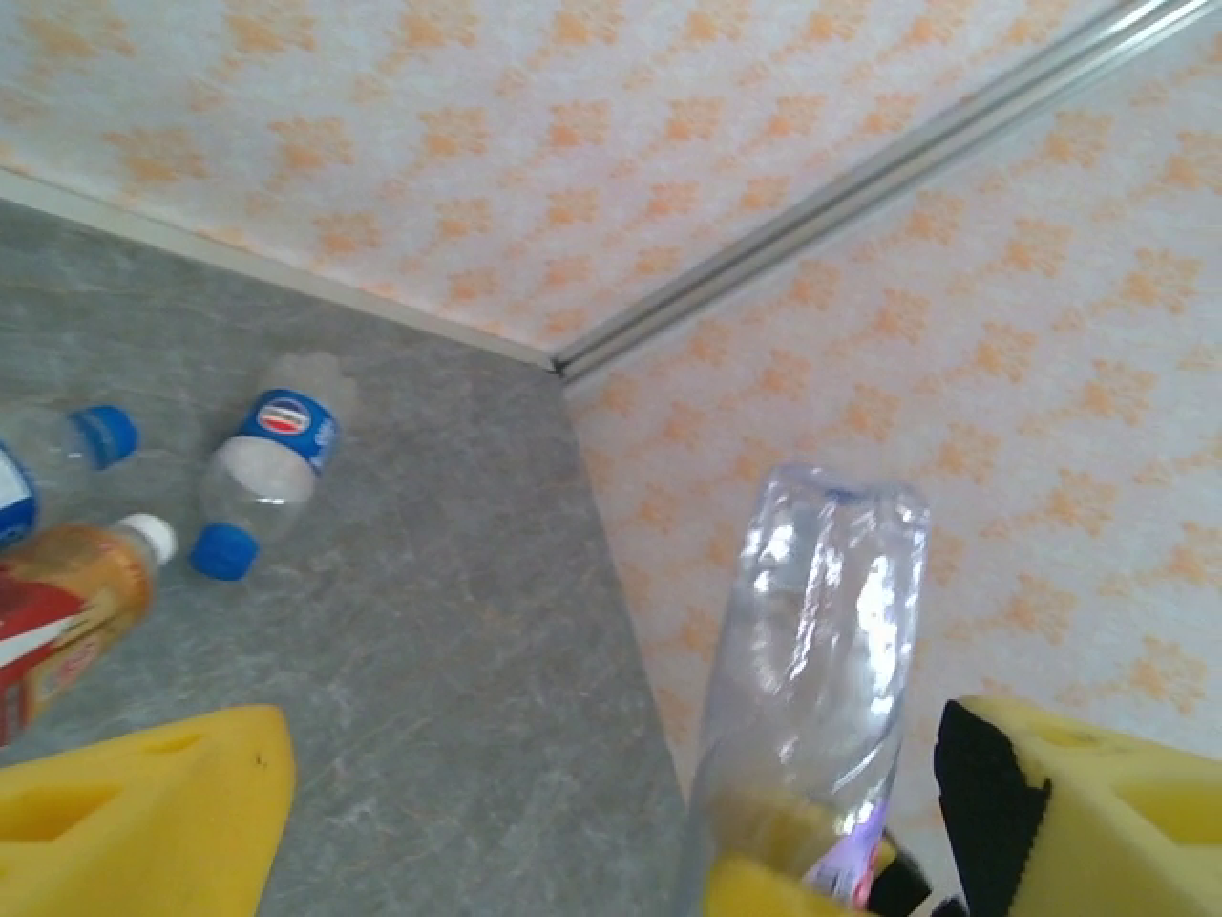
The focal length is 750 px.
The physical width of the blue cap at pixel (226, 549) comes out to 30 mm.
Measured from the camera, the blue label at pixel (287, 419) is 445 mm away.
